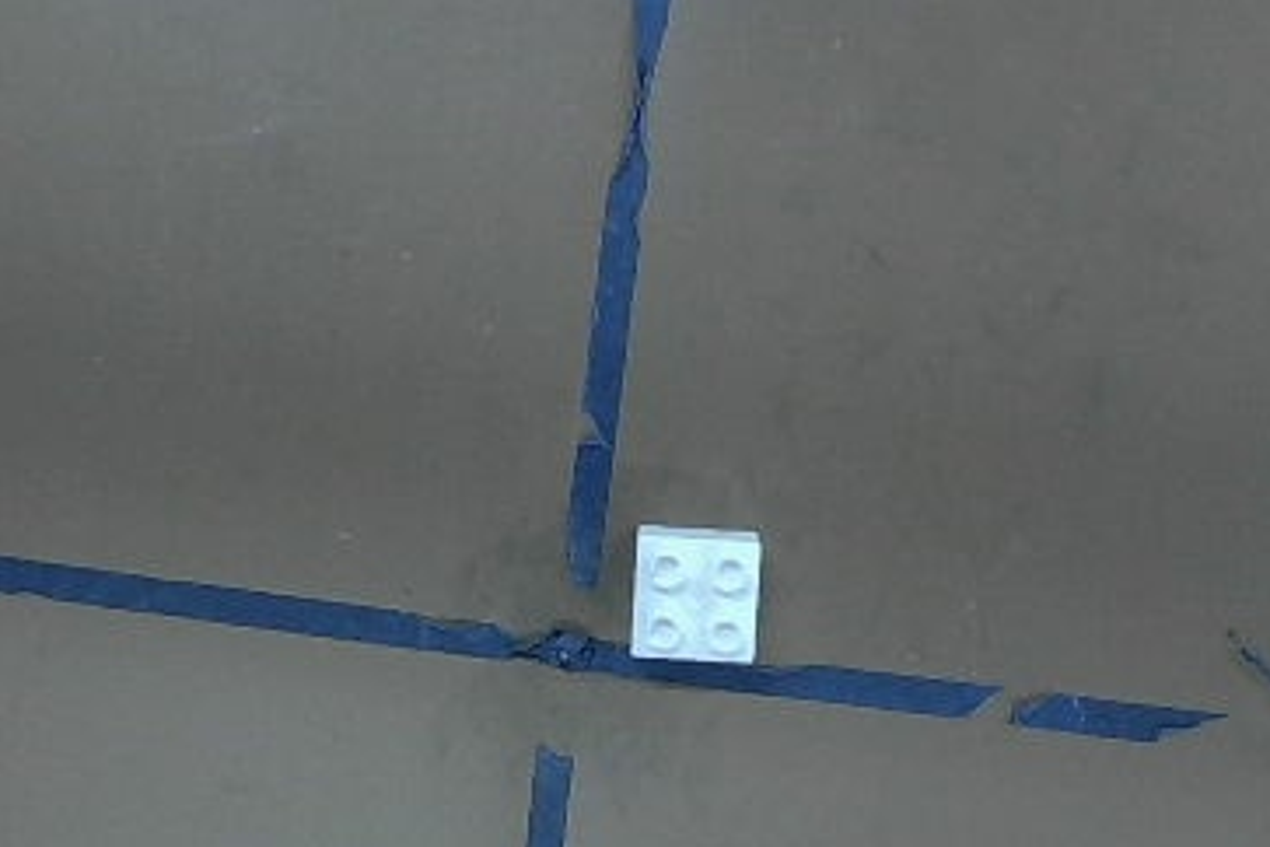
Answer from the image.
> Looking at this photo, what's the depth of the block at x=690, y=575? No need to be exact.
Around 42 cm.
> gripper aperture needed for the block at x=690, y=575? No need to be exact.
Around 3 cm.
